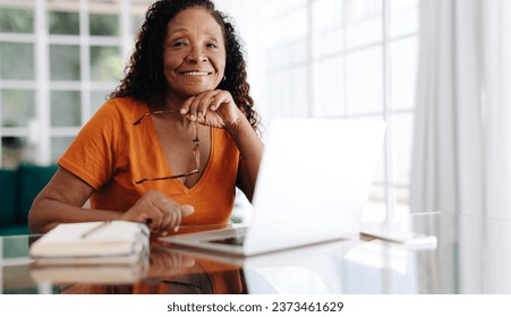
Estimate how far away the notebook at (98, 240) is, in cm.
97.2
